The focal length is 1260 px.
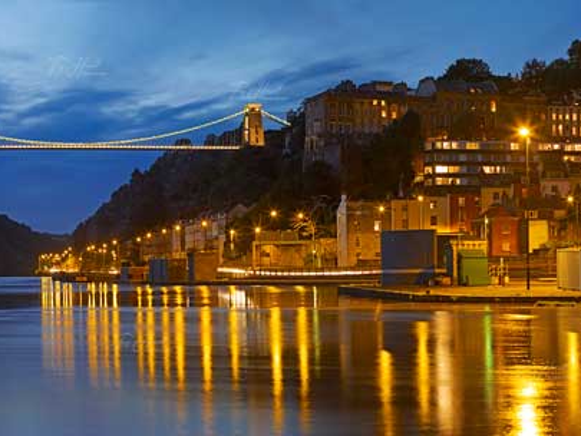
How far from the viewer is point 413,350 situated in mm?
22635

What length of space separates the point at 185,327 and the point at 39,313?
45.3 ft

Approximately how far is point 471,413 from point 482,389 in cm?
238

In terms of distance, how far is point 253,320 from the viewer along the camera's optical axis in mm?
35128

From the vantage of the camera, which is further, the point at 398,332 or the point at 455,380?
the point at 398,332

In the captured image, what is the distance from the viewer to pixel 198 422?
13351mm

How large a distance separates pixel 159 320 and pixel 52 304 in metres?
19.2

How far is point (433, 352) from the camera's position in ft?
73.0

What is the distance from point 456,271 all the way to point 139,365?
40960 millimetres

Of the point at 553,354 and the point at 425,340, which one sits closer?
the point at 553,354

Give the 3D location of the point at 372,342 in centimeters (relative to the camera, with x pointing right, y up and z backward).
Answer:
(164, -248, -2517)

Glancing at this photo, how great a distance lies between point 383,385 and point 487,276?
143ft

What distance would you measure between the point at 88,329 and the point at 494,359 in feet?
47.3

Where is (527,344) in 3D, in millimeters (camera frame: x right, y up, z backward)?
(4468, -2398, -23644)

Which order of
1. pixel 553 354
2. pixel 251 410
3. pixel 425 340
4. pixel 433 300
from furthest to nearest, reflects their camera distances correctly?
pixel 433 300, pixel 425 340, pixel 553 354, pixel 251 410

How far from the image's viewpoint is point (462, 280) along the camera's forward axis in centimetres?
5967

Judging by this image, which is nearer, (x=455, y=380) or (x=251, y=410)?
(x=251, y=410)

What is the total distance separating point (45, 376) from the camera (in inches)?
739

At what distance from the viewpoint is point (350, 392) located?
16029 millimetres

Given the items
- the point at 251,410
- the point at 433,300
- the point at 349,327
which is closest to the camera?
the point at 251,410

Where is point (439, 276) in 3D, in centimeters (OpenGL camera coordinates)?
(715, -279, -6018)

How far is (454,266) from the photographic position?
6012 centimetres

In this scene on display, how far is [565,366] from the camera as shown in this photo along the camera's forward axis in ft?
62.3
